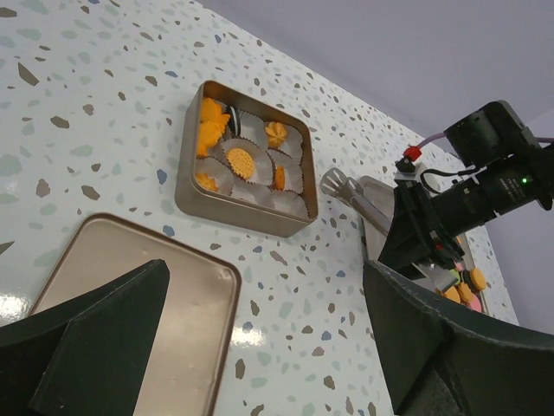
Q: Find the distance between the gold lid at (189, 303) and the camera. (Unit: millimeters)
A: 371 mm
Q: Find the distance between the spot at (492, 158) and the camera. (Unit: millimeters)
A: 362 mm
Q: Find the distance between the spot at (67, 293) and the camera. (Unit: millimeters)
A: 311 mm
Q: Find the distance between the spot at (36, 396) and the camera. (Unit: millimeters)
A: 68 mm
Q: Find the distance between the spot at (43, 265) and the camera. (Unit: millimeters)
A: 310 mm
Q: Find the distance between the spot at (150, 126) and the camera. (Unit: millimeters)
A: 442 mm
